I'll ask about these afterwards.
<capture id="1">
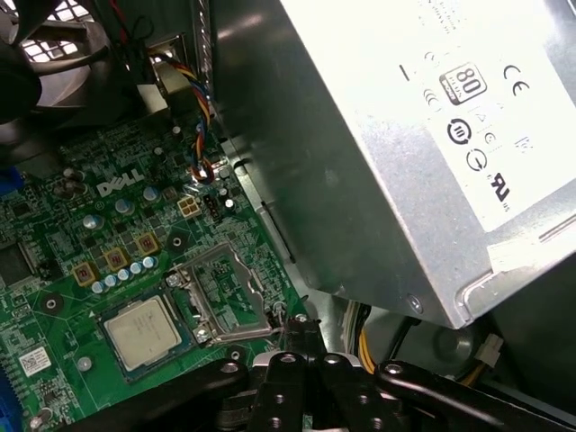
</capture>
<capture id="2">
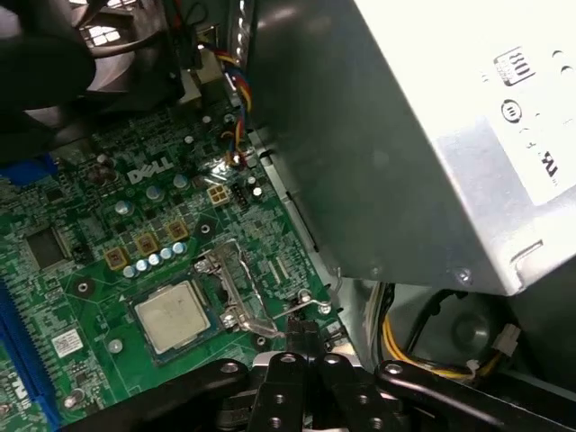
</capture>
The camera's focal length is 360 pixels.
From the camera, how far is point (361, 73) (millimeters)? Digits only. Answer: 102
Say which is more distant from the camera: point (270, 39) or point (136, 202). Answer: point (136, 202)
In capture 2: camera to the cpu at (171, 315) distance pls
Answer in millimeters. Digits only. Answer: 202
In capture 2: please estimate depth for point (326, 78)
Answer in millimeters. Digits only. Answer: 122
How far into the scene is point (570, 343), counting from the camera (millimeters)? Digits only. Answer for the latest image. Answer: 209
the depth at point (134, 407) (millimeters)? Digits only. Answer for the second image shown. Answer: 85
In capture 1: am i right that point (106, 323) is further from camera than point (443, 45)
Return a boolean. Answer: True
